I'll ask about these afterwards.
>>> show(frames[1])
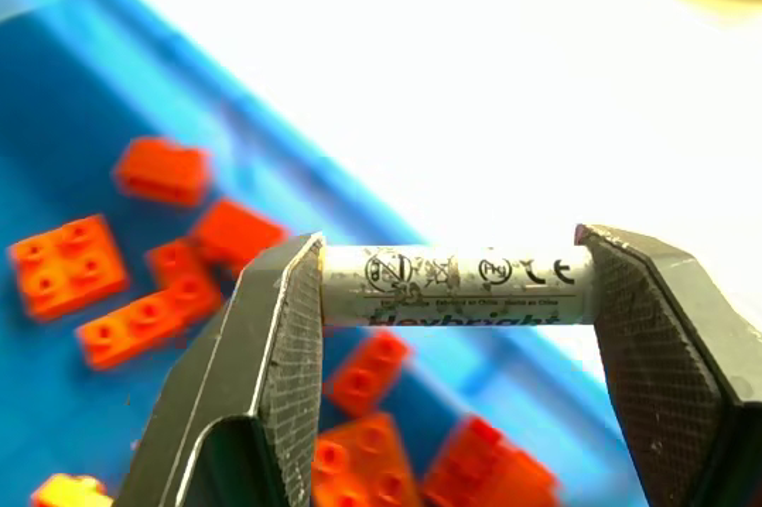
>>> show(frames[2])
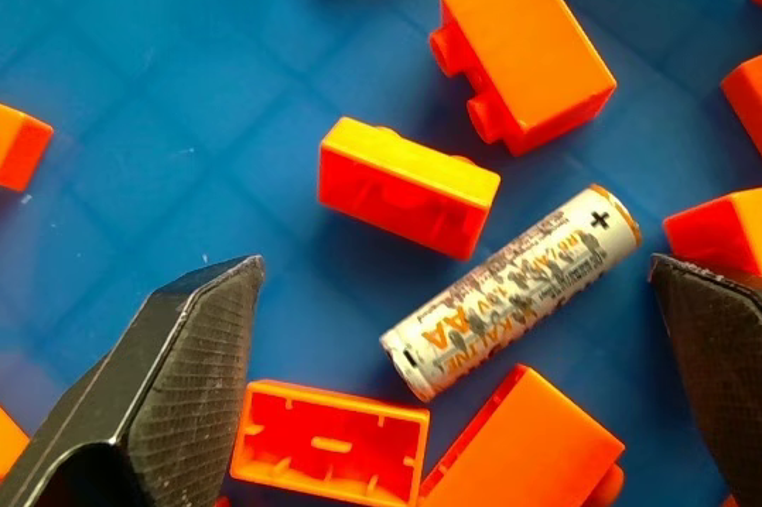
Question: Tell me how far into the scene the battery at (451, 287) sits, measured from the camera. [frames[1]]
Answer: 0.094 metres.

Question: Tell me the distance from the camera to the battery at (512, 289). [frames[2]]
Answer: 0.099 metres.

